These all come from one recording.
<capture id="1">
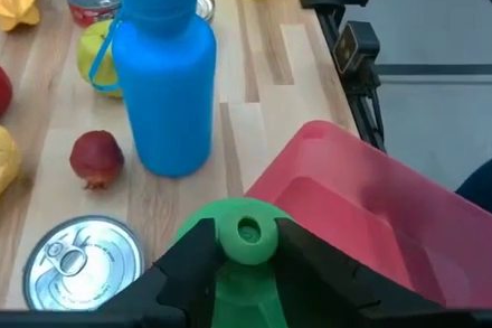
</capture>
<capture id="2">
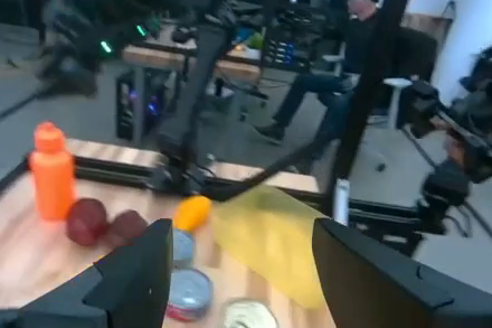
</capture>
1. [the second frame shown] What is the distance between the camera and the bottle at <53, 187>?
About 27.6 in.
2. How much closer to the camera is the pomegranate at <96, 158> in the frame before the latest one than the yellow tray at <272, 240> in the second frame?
18.0 in.
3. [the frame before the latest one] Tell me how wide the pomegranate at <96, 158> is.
About 1.7 in.
